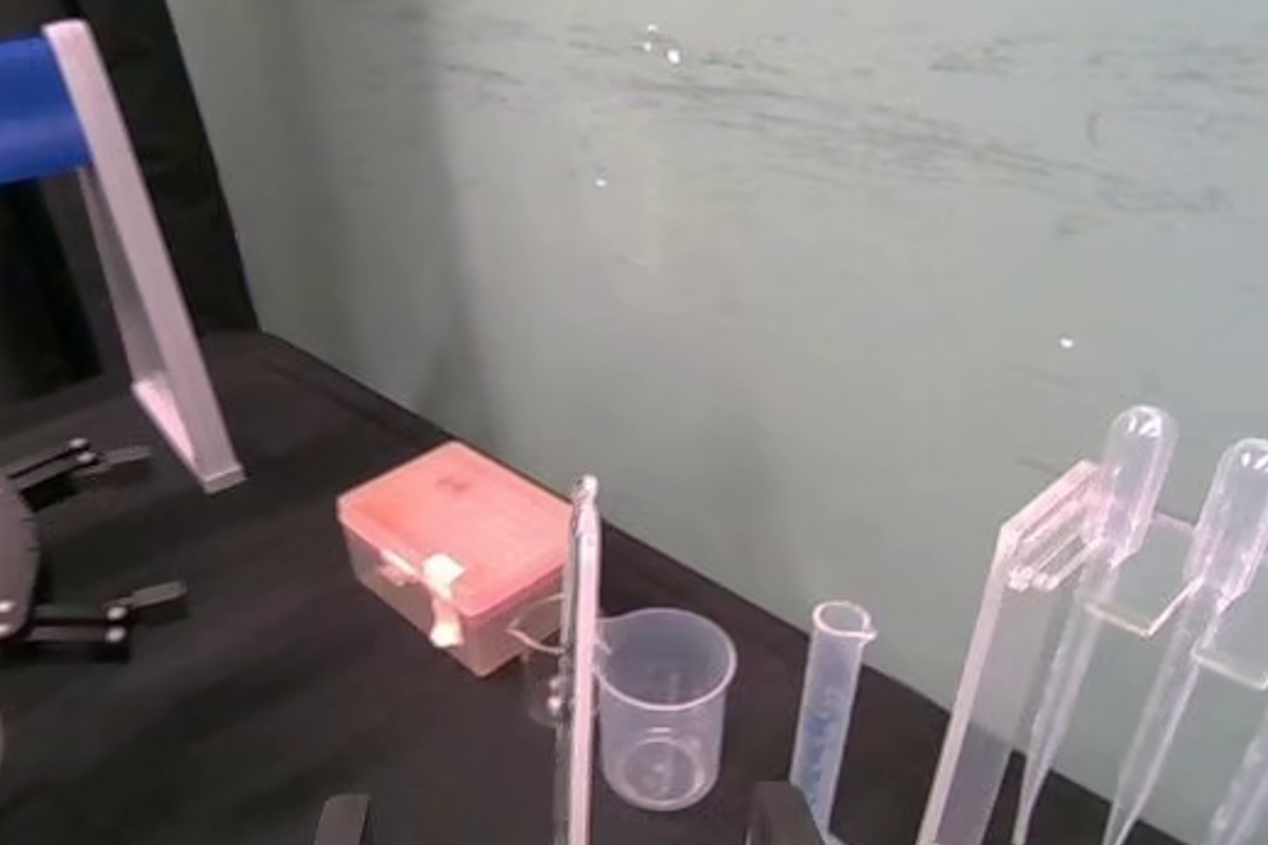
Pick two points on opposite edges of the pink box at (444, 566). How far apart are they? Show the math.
Real size ~ 9.4 cm
Edge pixels: (404, 614), (520, 478)
Size in the image = sqrt((520 - 404)**2 + (614 - 478)**2) = 179 px
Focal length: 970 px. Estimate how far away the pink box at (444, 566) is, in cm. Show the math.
Distance from the camera = focal length * real size / size in the image = 970 * 9.4 / 179 = 50.9 cm
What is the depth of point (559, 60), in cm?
80.2
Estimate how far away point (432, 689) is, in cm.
46.9
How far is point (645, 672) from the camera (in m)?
0.42
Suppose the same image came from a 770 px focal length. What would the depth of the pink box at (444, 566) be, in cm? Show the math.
Distance from the camera = focal length * real size / size in the image = 770 * 9.4 / 179 = 40.4 cm
